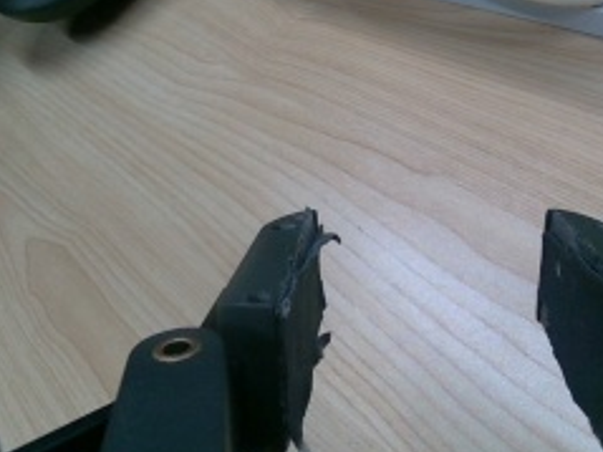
In this photo, of the spot at 409,357 and the spot at 278,160, the one closer to the camera is the spot at 409,357.
Seen from the camera, the spot at 152,226 lies further off than the spot at 145,405 by about 19.3 cm.
Measured from the camera, the farther of the spot at 218,268 and the spot at 177,82 is the spot at 177,82.
